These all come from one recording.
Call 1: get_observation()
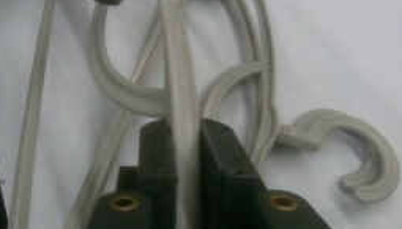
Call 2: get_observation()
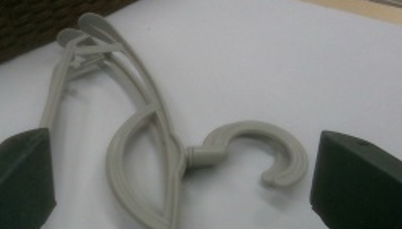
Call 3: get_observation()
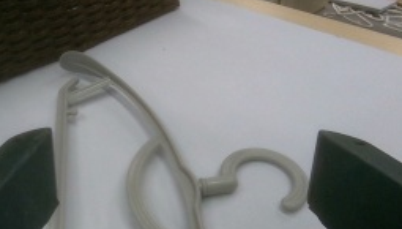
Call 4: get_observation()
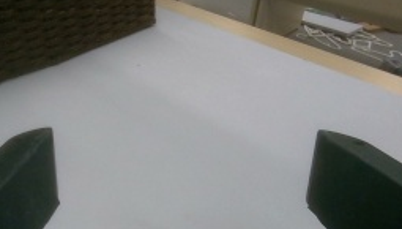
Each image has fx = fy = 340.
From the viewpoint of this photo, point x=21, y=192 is seventy-one millimetres away.
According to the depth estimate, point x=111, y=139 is three hundred eleven millimetres from the camera.
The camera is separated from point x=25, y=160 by seventy-five millimetres.
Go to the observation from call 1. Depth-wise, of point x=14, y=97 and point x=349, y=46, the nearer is point x=14, y=97.
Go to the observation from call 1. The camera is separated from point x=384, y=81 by three hundred eleven millimetres.
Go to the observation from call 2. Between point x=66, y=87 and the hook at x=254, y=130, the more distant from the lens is point x=66, y=87.
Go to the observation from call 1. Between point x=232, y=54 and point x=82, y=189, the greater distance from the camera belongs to point x=232, y=54.
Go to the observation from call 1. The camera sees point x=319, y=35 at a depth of three hundred thirty-one millimetres.
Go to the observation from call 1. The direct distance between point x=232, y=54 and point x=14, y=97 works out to one hundred eighty-two millimetres.
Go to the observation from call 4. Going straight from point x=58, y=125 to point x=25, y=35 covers one hundred twenty-five millimetres.
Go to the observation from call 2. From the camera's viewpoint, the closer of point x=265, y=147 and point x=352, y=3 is point x=265, y=147.
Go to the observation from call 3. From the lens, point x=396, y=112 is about three hundred forty-seven millimetres away.
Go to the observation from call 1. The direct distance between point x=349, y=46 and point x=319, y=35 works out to twenty-seven millimetres.
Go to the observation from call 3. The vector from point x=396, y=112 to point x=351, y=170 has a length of two hundred ninety-six millimetres.
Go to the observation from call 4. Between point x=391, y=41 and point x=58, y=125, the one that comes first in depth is point x=58, y=125.
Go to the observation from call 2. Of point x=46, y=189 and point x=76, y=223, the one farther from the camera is point x=76, y=223.
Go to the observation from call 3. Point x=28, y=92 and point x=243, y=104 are two hundred twenty-four millimetres apart.
